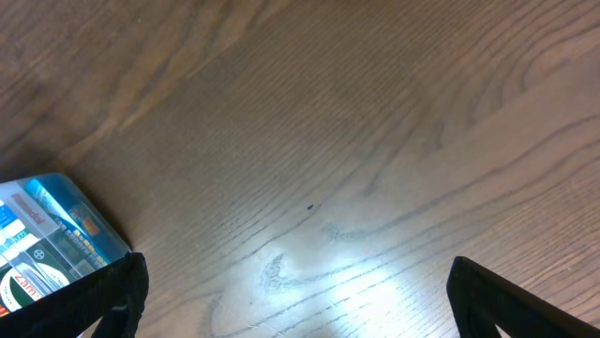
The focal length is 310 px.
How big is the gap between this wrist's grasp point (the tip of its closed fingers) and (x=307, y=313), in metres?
0.240

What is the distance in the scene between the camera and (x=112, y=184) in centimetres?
28.2

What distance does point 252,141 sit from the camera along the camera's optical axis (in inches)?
10.80

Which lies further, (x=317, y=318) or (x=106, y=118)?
(x=317, y=318)

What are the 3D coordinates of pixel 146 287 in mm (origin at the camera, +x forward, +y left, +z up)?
(96, 48, -38)

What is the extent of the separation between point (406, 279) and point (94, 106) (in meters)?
0.334

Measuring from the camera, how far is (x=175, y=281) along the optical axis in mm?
300

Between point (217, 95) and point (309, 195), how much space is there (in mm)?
123

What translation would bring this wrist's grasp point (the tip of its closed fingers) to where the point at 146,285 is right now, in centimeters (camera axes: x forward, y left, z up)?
(0.1, 4.8, -0.3)

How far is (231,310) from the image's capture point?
0.306m

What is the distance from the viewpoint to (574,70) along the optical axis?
26.3 cm

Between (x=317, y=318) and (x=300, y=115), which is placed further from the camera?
(x=317, y=318)

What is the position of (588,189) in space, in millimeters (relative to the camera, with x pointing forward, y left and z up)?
(282, -272, -20)

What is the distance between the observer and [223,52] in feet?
0.853

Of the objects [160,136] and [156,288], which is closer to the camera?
[160,136]

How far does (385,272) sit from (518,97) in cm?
20.1

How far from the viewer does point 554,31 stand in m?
0.257

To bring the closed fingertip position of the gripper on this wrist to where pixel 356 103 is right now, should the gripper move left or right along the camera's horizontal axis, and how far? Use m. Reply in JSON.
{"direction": "right", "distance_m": 0.053}

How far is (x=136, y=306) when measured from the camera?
0.292ft

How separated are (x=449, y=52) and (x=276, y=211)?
0.208 metres

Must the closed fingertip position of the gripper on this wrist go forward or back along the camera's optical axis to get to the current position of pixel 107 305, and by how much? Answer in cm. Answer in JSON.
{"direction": "back", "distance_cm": 1.9}

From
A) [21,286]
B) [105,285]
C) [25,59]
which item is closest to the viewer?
[105,285]

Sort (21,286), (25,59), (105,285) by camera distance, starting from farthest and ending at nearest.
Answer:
1. (25,59)
2. (21,286)
3. (105,285)

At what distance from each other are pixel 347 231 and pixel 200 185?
14.5 cm

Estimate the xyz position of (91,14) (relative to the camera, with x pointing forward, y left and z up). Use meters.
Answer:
(0.254, 0.174, 0.129)

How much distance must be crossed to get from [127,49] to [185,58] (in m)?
0.051

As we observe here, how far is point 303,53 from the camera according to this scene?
26.0 centimetres
